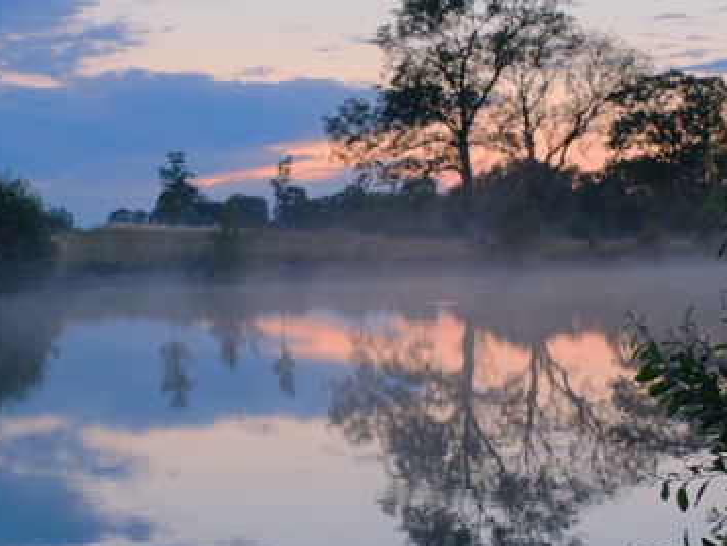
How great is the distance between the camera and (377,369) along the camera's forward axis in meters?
18.1

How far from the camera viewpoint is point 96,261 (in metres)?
40.2

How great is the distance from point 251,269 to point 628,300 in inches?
554

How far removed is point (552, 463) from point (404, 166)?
36.6 metres

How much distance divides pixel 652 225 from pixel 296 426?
125ft

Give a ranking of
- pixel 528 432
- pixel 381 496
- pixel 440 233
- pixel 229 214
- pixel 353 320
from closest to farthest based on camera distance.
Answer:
pixel 381 496 → pixel 528 432 → pixel 353 320 → pixel 229 214 → pixel 440 233

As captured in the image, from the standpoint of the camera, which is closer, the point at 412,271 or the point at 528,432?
the point at 528,432

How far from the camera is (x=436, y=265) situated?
44667 millimetres

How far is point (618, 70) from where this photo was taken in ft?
158

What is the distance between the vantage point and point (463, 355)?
19522 millimetres

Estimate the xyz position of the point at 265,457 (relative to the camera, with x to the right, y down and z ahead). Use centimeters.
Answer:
(-79, 150, 1133)

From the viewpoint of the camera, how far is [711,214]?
4.46 meters

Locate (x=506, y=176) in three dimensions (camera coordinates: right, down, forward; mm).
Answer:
(5880, -3989, 57279)

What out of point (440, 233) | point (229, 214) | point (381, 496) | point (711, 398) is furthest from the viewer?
point (440, 233)

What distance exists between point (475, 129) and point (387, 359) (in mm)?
28539

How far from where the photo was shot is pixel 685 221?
54813 mm

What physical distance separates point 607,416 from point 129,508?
5.23 meters

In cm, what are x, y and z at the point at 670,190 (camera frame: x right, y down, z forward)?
(1356, -364, 6118)

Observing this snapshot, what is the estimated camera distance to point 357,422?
1325 cm

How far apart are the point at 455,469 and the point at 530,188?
126 feet

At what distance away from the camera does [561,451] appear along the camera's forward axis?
11.0 meters

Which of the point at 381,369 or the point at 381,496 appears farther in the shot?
the point at 381,369

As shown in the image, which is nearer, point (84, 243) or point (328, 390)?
point (328, 390)
